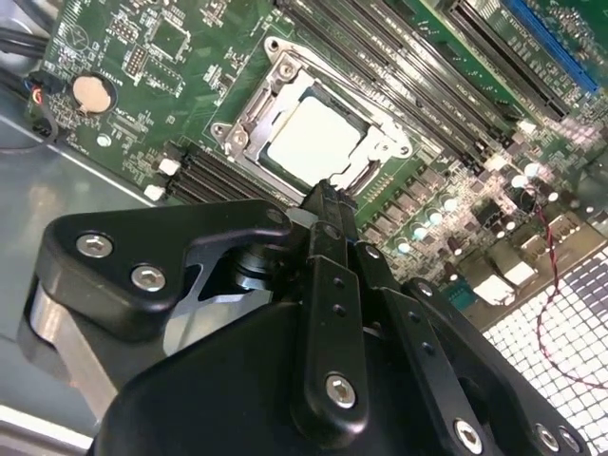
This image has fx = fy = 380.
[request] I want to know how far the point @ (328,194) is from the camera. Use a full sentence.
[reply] Relative to the camera, the point @ (328,194) sits at a depth of 0.154 m.
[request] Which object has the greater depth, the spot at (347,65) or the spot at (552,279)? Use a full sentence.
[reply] Of the spot at (347,65) and the spot at (552,279), the camera is farther from the spot at (552,279).
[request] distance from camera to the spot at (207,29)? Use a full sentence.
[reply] From the viewpoint of this photo, the spot at (207,29) is 0.191 m away.
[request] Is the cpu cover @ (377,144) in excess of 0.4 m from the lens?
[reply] Nope.
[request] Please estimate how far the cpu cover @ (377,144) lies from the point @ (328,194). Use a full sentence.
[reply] A string stretched from the cpu cover @ (377,144) to the point @ (328,194) would measure 0.077 m.
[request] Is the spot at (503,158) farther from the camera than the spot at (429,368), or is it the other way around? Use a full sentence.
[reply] Of the spot at (503,158) and the spot at (429,368), the camera is farther from the spot at (503,158).
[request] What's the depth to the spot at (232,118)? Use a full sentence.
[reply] The photo places the spot at (232,118) at a depth of 0.215 m.
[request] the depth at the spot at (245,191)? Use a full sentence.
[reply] Along the camera's viewing axis, the spot at (245,191) is 0.236 m out.
